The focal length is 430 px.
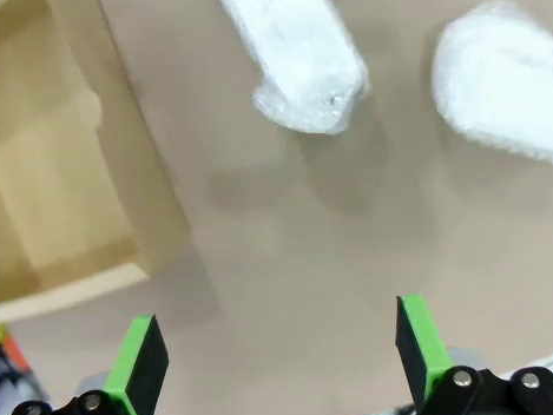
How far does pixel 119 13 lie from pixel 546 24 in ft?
1.155

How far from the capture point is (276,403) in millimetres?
397

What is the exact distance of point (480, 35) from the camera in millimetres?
213

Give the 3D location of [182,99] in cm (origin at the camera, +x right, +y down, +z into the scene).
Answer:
(-7.6, -8.6, 33.0)

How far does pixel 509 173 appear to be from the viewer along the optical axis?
1.013ft

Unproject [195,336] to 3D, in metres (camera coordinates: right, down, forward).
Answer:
(-0.076, 0.122, 0.387)

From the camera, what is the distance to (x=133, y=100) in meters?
0.330

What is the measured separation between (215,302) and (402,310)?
0.870 feet

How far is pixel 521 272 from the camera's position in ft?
1.076

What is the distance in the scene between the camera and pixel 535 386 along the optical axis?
0.279ft

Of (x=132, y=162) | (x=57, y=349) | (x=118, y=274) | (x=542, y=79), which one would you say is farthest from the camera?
(x=57, y=349)

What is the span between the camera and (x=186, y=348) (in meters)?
0.392

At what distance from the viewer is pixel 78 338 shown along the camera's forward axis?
0.412 m

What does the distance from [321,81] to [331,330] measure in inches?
8.78

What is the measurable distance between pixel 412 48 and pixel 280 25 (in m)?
0.120

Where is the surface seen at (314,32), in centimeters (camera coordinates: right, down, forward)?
(2.2, -10.0, 23.0)

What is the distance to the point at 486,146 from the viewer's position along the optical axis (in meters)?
0.306

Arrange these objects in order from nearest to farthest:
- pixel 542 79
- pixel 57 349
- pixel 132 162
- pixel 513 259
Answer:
pixel 542 79
pixel 132 162
pixel 513 259
pixel 57 349

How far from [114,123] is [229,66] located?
0.321 ft

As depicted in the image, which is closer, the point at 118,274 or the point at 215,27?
the point at 118,274

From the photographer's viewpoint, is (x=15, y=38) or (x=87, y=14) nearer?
(x=87, y=14)

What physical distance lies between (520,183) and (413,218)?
0.315ft

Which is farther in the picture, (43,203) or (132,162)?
(43,203)
